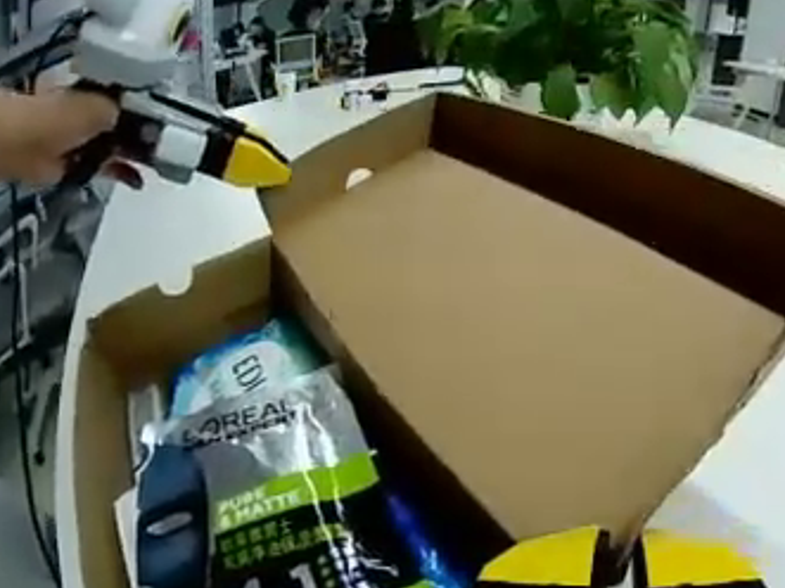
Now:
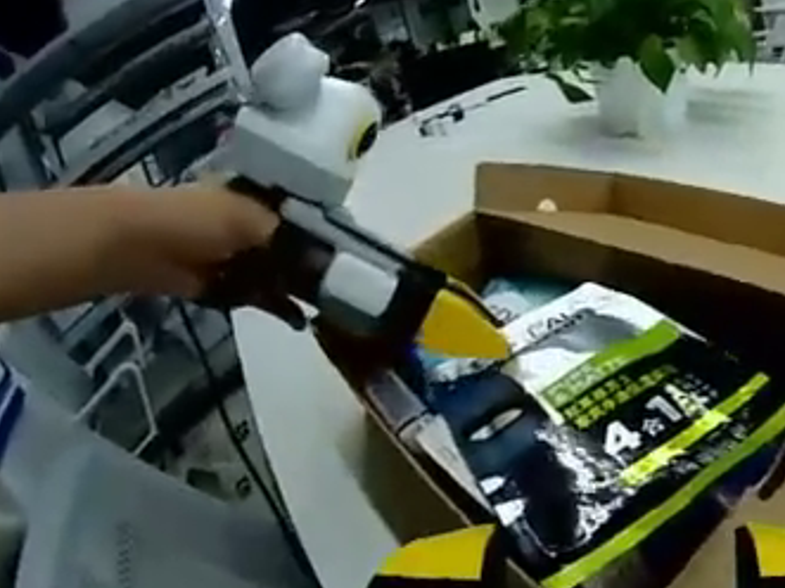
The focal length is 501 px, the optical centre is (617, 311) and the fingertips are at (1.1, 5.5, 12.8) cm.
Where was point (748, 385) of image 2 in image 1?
out of view
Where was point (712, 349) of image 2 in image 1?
[398, 520]
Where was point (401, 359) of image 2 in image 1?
[170, 382]
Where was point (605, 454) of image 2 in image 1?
out of view
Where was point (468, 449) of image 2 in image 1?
[141, 541]
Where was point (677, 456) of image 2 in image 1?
out of view
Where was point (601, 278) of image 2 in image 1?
[339, 368]
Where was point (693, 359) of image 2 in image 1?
[375, 523]
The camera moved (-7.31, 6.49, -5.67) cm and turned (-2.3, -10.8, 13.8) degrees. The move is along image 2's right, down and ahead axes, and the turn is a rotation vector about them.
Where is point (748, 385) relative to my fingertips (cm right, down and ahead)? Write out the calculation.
Same point in image 1: out of view, so can't triangulate
Depth by eye ≈ 19.9 cm
Right of the camera ≈ 5.4 cm
Down from the camera ≈ 3.0 cm
From the fingertips = (right, down, depth) - fingertips = (5.4, 3.0, 19.9) - (1.1, 5.5, 12.8) = (4.3, -2.5, 7.1) cm
If I closed now, would that point be between the fingertips? no
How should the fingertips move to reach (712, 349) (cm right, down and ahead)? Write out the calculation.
Same point in image 1: (398, 520)
Lens distortion: too large to triangulate
Depth by eye ≈ 22.1 cm
Right of the camera = (x - centre x) × depth / focal length = (712 - 617) × 22.1 / 501 = 4.2 cm
Down from the camera = (y - centre y) × depth / focal length = (349 - 311) × 22.1 / 501 = 1.7 cm
From the fingertips = (right, down, depth) - fingertips = (4.2, 1.7, 22.1) - (1.1, 5.5, 12.8) = (3.1, -3.8, 9.3) cm
If I closed now, would that point be between the fingertips? no
